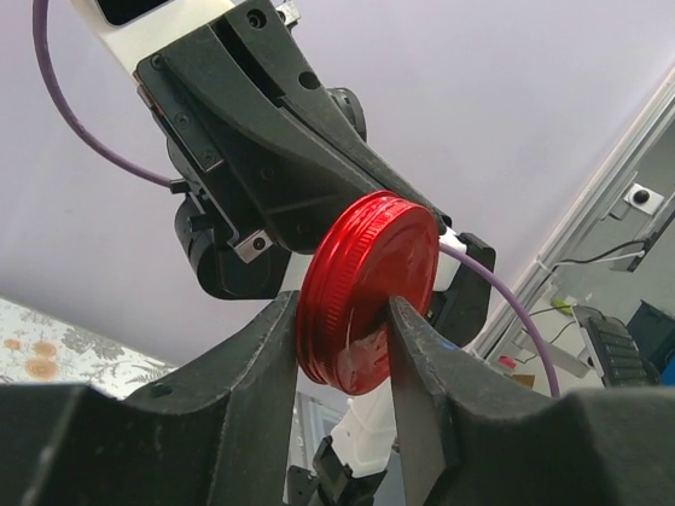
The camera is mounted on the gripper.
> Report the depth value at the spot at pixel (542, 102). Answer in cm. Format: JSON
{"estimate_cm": 75.6}
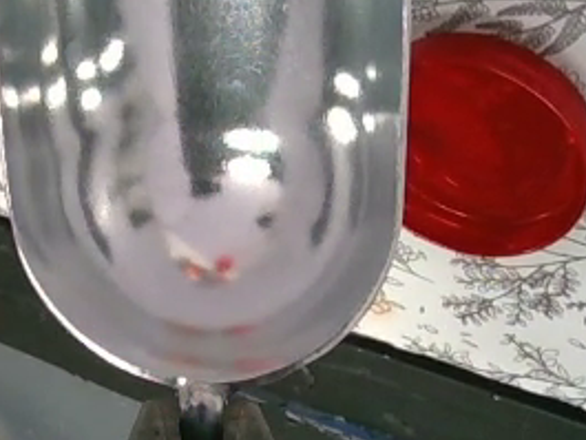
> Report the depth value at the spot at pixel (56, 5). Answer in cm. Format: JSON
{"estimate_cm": 12.1}
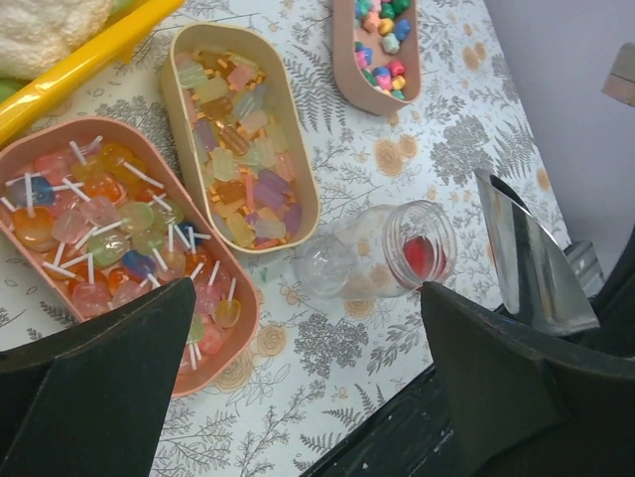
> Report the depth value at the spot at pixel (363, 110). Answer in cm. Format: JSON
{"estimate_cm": 44.8}
